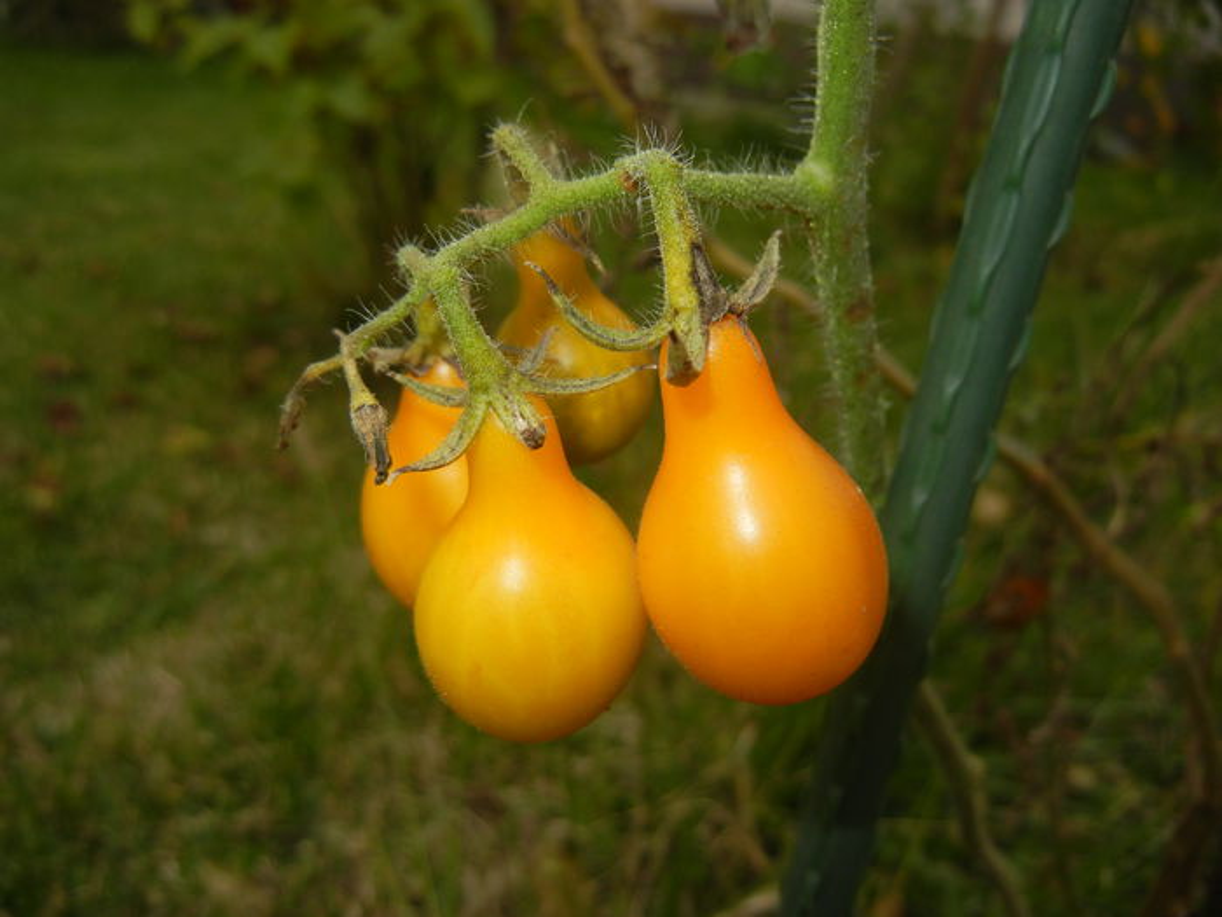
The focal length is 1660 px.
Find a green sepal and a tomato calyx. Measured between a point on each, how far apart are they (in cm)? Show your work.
Green sepal: at (601, 330), depth ~ 19.8 cm
Tomato calyx: at (679, 318), depth ~ 19.3 cm
Difference across the image ~ 0.9 cm
Depth difference = 19.8 - 19.3 = 0.5 cm
Straight-line distance = sqrt(difference across the image**2 + depth difference**2) = sqrt(0.9**2 + 0.5**2) = 1.0 cm
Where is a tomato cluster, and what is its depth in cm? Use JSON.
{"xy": [582, 573], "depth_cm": 20.4}
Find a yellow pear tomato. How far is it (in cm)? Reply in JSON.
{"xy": [528, 596], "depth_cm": 20.2}
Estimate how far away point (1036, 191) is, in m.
0.224
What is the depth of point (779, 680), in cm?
20.1
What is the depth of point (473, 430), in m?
0.206
